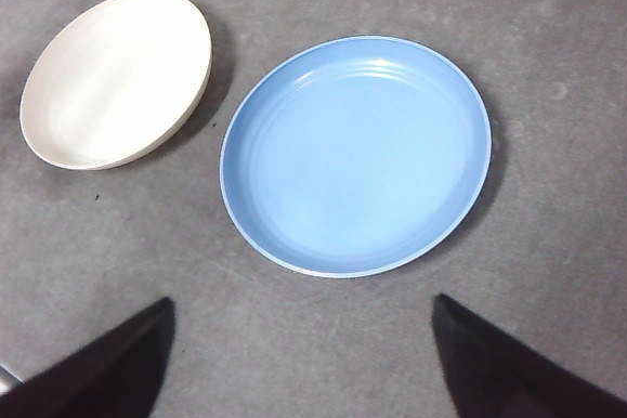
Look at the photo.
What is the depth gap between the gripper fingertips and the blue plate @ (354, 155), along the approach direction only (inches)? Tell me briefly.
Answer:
About 10.2 inches, forward only.
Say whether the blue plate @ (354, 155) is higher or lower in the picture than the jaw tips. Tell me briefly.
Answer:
In the picture, the blue plate @ (354, 155) appears higher than the jaw tips.
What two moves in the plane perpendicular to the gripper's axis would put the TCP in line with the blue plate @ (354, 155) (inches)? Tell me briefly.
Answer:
Move 1.6 inches to the right and 1.4 inches down.
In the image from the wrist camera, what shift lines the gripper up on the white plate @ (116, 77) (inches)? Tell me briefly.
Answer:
Go 7.2 inches to the left and 0.2 inches up.
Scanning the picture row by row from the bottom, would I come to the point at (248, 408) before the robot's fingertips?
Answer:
Yes.
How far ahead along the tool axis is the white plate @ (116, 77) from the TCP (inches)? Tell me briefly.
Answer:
Approximately 15.3 inches.
